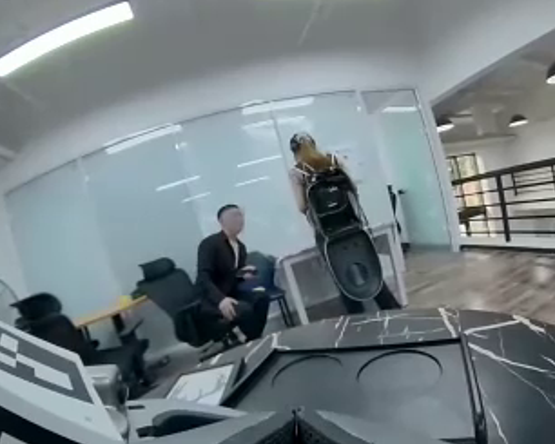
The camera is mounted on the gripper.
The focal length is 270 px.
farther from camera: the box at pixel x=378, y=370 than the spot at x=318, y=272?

no

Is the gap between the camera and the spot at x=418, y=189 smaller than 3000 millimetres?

no

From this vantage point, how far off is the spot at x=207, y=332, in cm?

roughly 193.4 centimetres

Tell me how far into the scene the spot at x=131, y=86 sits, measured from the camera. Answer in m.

roughly 2.899 metres

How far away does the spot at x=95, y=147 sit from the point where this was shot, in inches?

roughly 110.4 inches

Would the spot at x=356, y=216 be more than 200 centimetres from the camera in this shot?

no

